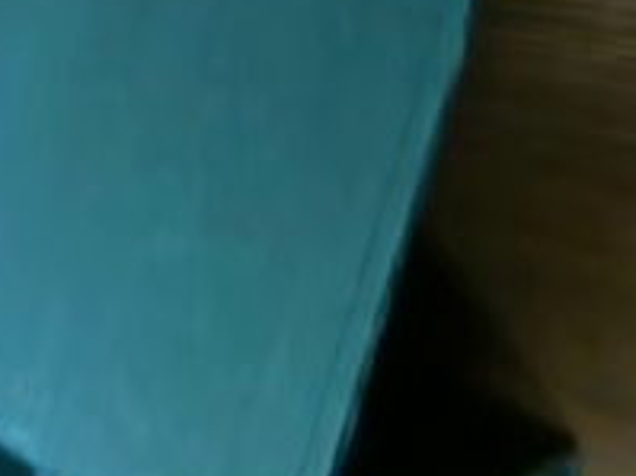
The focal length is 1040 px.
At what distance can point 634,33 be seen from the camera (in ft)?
0.591

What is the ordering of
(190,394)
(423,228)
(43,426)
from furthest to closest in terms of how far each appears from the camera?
(423,228) → (43,426) → (190,394)

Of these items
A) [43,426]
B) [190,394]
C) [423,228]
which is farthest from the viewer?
[423,228]

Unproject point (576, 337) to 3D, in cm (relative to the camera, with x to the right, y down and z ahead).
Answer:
(5.3, 2.0, 20.6)

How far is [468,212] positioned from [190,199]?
60mm

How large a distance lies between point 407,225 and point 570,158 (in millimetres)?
53

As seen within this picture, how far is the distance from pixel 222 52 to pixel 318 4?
2.4cm

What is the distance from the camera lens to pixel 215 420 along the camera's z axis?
17.8 cm

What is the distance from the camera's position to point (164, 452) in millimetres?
185

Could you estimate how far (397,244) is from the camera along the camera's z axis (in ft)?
0.523

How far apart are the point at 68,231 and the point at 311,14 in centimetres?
7.0

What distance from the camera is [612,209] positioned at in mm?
192

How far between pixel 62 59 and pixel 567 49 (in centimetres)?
11.0

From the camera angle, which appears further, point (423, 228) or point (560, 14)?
point (423, 228)

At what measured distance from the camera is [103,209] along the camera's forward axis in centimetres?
21.3

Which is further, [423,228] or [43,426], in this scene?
[423,228]

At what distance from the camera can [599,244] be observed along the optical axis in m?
0.196

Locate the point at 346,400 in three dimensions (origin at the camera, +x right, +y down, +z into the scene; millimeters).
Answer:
(5, 25, 160)

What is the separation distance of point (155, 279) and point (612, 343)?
0.290ft

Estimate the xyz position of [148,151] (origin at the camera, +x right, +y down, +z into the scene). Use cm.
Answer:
(-3.2, -1.7, 20.7)

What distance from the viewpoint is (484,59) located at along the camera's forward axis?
0.678ft

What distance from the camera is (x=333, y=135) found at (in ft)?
0.570
